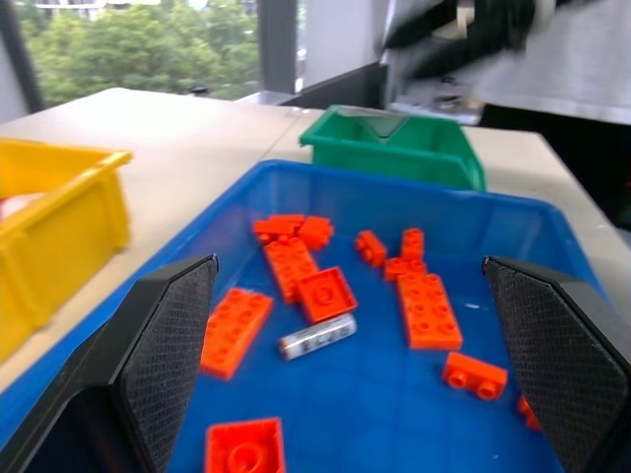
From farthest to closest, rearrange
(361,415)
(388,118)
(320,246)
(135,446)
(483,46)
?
(388,118)
(320,246)
(483,46)
(361,415)
(135,446)

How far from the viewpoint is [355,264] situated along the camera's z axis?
0.988 ft

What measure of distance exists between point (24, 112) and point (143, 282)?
0.92 metres

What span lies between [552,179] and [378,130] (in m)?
0.27

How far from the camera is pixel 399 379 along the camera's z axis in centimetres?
21.6

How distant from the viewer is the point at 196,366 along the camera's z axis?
8.4 cm

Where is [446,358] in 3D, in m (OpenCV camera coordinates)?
(0.076, 0.071, 0.230)

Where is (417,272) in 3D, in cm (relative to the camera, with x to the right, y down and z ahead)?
(7.2, 2.5, 28.2)

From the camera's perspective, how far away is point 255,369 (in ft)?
0.70

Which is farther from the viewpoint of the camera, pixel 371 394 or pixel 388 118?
pixel 388 118

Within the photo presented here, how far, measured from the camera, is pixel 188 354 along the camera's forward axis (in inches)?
3.13

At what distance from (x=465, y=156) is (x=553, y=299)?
0.39m

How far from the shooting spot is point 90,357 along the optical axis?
59 mm

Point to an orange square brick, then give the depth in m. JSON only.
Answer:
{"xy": [327, 295], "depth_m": 0.253}

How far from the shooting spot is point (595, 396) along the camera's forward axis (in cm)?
6.1

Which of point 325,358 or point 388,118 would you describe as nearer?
point 325,358

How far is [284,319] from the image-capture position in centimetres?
24.6

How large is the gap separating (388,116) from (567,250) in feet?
0.82
